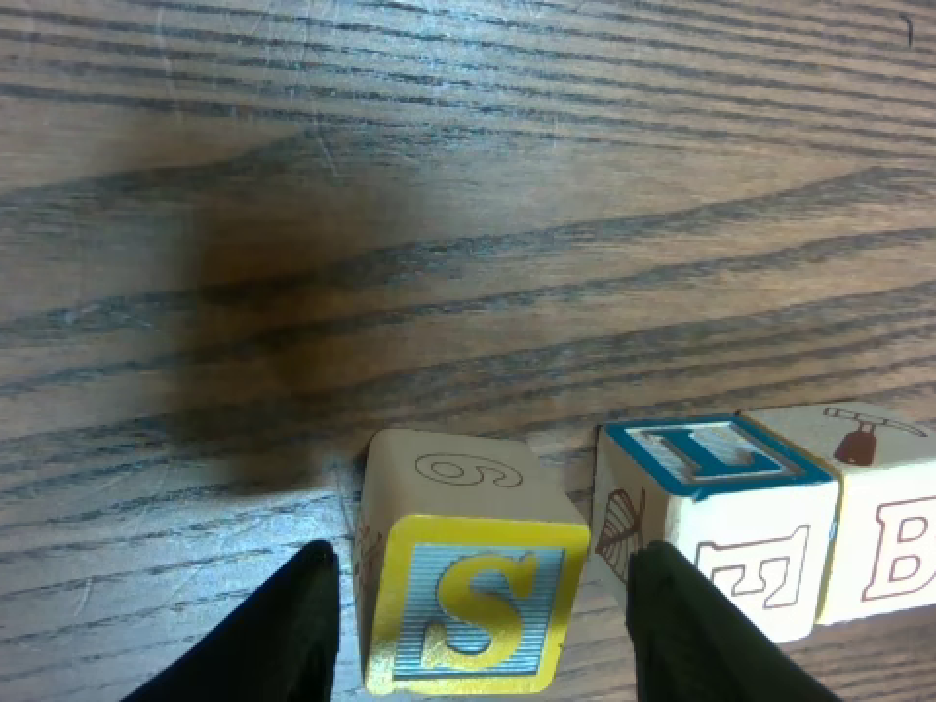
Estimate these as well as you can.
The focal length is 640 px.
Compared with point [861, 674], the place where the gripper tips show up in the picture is higher.
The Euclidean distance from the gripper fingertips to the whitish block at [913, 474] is 3 inches.
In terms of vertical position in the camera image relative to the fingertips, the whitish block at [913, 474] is further up.
